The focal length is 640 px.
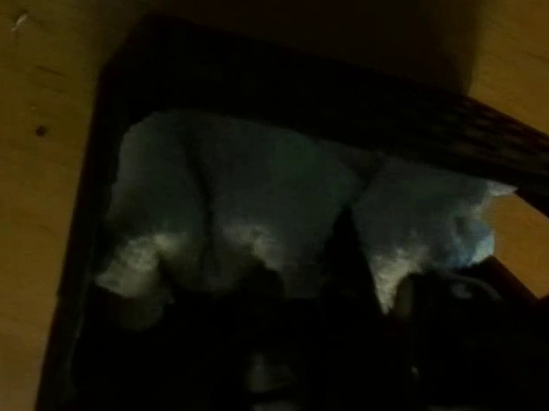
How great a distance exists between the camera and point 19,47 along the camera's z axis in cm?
23.5

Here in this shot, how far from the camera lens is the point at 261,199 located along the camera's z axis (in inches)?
6.23

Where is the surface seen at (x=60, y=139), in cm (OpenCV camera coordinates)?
(-8.4, -2.6, 25.0)

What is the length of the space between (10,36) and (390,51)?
0.145 m

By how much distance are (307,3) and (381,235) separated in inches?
4.79

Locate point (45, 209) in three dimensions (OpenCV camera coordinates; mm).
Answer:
(-94, 2, 260)

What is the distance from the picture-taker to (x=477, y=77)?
0.859 feet

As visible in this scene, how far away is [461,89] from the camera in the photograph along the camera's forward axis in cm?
26.3

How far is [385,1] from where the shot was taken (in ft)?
0.806

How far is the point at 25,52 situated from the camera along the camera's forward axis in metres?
0.236

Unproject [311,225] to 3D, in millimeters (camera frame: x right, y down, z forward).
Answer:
(9, 5, 159)

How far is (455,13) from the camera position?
0.251m

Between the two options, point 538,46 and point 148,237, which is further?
point 538,46

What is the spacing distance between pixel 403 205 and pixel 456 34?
0.125m

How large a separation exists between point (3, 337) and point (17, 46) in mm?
128

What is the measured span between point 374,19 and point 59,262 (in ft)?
0.534

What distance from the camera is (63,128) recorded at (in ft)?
0.813

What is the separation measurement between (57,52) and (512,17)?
0.582 ft

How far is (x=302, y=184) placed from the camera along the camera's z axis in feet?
0.526
